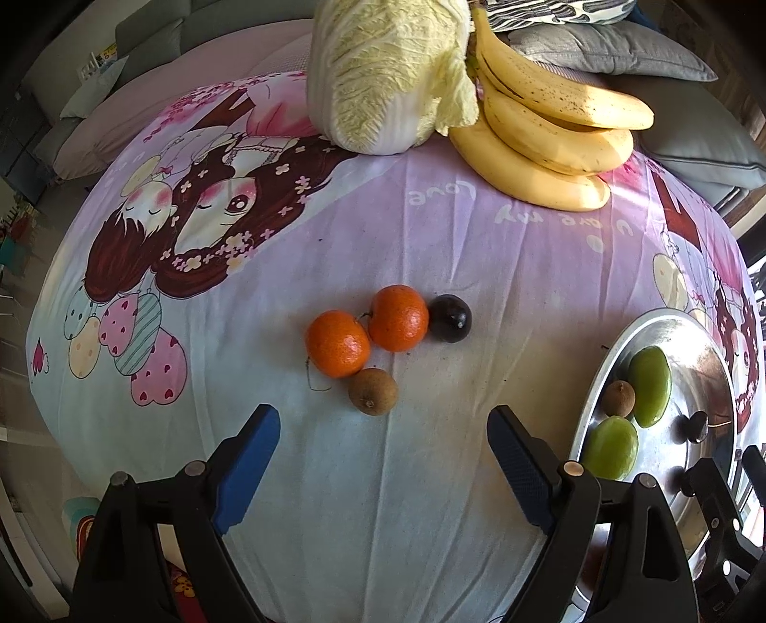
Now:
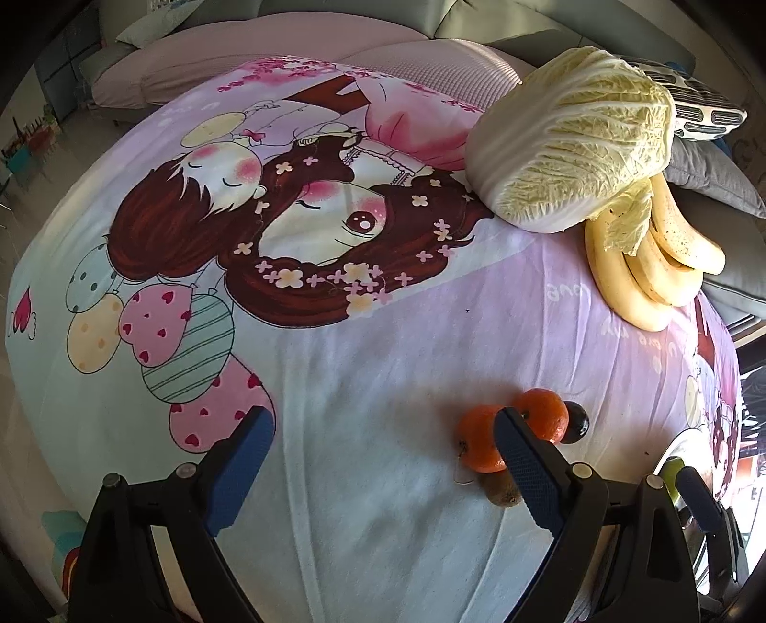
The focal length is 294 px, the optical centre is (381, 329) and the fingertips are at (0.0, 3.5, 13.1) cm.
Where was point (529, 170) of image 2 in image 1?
[339, 103]
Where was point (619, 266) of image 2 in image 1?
[494, 149]
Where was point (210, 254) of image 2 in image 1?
[146, 266]
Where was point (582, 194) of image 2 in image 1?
[388, 97]
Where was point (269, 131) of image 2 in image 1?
[175, 162]
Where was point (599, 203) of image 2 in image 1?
[418, 97]
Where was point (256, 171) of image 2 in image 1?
[168, 196]
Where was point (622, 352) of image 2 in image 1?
[532, 237]
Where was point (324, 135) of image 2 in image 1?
[212, 149]
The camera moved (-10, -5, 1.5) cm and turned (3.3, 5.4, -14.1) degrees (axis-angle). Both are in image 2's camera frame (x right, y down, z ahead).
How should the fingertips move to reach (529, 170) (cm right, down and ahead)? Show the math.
In image 1: (339, 103)
Lens distortion: too large to triangulate
Depth ≈ 15.0 cm
Right of the camera ≈ 9.4 cm
Down from the camera ≈ -10.1 cm
From the fingertips = (right, down, depth) - fingertips = (9.4, -10.1, 15.0) - (0.0, 3.5, 13.1) = (9.4, -13.6, 1.9) cm
If I closed now, would that point be between the fingertips? no
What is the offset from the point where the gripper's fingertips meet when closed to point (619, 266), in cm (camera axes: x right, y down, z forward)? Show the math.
In image 1: (494, 149)
Lens distortion: too large to triangulate
Depth ≈ 18.0 cm
Right of the camera ≈ 19.7 cm
Down from the camera ≈ -5.2 cm
From the fingertips = (right, down, depth) - fingertips = (19.7, -5.2, 18.0) - (0.0, 3.5, 13.1) = (19.7, -8.7, 4.9) cm
If I closed now, would that point be between the fingertips? no
